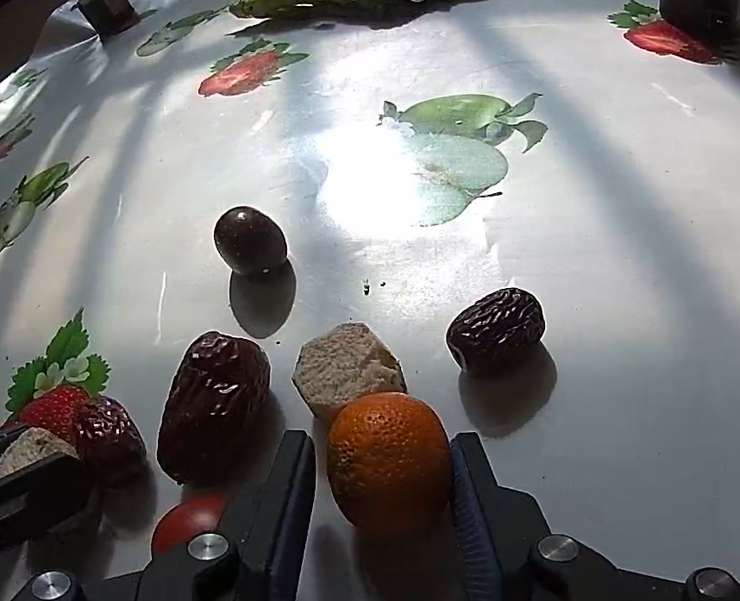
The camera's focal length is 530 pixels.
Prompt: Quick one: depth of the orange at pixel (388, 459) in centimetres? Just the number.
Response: 10.5

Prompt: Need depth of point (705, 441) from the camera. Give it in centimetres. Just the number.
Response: 11.2

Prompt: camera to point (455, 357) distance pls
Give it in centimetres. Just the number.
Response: 13.9

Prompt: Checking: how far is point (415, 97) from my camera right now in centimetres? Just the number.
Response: 24.2

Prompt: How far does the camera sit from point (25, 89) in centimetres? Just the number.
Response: 49.7

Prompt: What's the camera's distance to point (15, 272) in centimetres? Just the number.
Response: 24.0

